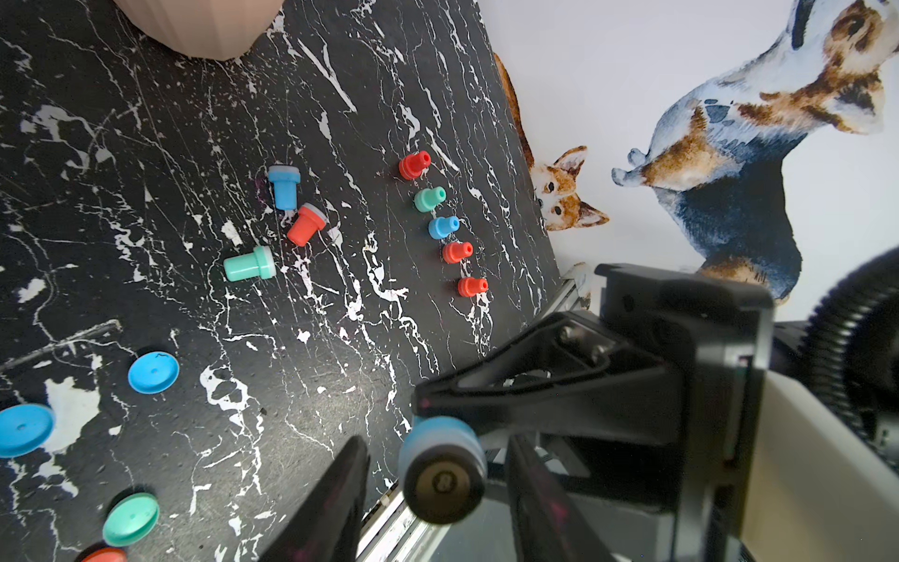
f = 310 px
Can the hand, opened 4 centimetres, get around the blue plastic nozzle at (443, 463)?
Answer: yes
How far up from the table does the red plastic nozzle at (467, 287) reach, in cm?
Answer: 3.4 centimetres
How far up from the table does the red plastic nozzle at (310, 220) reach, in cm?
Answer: 2.6 centimetres
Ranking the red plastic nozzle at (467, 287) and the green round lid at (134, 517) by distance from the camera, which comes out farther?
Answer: the red plastic nozzle
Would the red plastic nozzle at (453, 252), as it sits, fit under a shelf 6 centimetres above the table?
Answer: yes
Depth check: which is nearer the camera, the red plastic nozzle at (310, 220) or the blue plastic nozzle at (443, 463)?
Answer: the blue plastic nozzle
